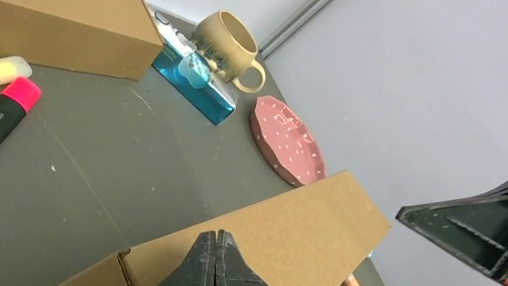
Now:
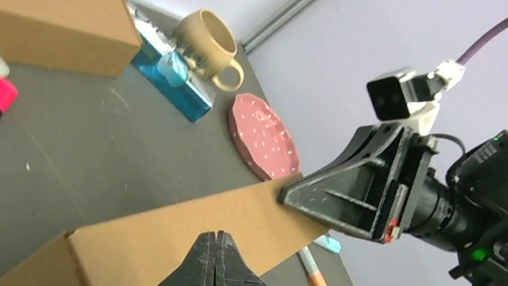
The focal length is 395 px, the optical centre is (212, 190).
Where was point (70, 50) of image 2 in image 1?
[92, 50]
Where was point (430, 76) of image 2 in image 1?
moved
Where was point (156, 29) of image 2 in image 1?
[176, 31]
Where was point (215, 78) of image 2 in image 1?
[236, 80]
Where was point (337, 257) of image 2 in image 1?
[369, 262]
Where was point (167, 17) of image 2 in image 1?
[185, 22]
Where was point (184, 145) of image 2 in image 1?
[209, 147]
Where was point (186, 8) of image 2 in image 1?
[203, 14]
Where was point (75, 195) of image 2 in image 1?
[102, 197]
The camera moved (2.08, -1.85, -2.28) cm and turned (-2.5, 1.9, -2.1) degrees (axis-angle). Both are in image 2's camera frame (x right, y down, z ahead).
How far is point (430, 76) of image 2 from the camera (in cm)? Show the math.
Same point in image 1: it moved, so can't triangulate
Depth by eye ≈ 34.2 cm
